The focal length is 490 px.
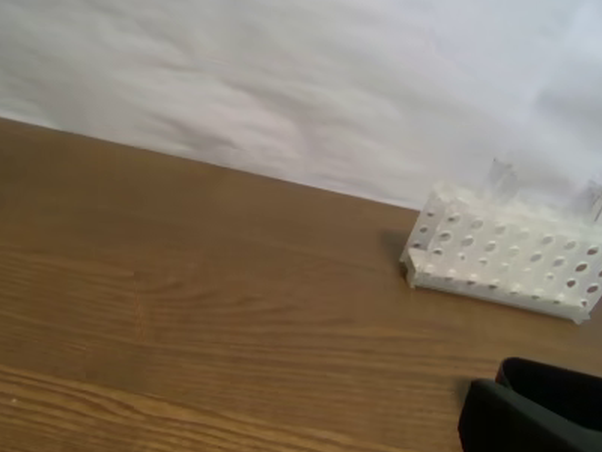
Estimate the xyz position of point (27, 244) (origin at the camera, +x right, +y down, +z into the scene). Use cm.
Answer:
(-23.3, 1.6, 38.4)

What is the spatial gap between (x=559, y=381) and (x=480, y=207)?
0.545ft

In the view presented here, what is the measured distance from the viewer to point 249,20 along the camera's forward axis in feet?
1.791

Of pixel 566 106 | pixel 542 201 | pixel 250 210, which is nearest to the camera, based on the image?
pixel 250 210

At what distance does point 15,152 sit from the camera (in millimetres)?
513

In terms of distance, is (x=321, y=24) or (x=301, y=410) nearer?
(x=301, y=410)

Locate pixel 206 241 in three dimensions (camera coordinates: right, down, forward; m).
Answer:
(-0.093, 0.015, 0.468)

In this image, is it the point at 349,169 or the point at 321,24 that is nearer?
the point at 321,24

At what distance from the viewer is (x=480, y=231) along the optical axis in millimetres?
469

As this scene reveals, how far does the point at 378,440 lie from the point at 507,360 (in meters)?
0.110

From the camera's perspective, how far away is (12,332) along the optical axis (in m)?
0.304

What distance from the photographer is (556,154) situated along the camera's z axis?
64.7 centimetres

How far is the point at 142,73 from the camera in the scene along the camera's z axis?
56.7 cm

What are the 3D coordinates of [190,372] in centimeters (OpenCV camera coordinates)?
(-7.5, 10.0, 32.3)

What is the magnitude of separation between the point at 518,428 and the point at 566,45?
1.993 ft

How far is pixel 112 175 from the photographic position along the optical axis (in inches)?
20.97

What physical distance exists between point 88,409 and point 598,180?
0.646 meters

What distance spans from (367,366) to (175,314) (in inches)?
5.99

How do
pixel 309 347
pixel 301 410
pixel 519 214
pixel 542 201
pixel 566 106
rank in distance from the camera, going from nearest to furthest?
pixel 301 410 < pixel 309 347 < pixel 519 214 < pixel 566 106 < pixel 542 201

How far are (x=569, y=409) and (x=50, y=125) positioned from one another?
2.016 ft

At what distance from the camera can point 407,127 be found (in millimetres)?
621

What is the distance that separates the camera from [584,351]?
1.592 ft

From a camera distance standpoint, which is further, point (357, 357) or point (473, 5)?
point (473, 5)
